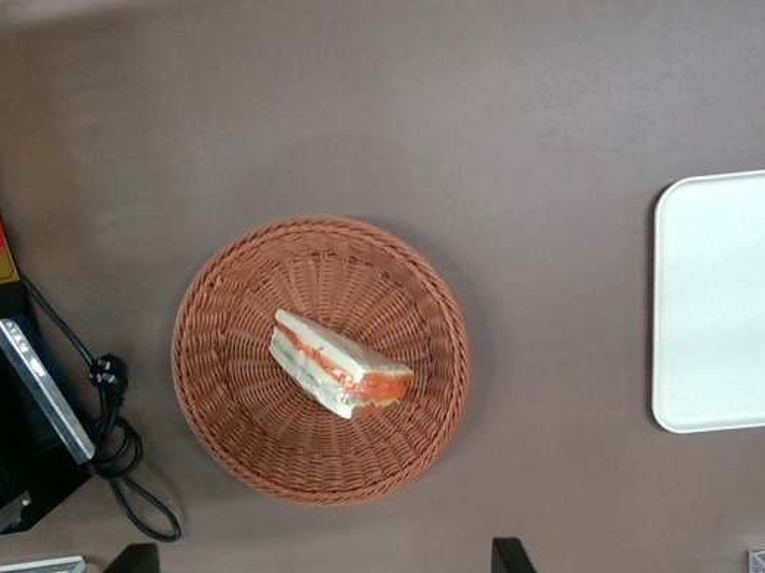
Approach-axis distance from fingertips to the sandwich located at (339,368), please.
0.337 m forward.
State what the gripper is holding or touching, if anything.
Nothing
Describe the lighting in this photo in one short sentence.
The lighting is soft and fairly even, with faint shadows and a darker area at the left.
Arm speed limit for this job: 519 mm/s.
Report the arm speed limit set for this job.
519 mm/s
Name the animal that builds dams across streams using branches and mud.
Beaver
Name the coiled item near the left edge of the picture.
A black power cord
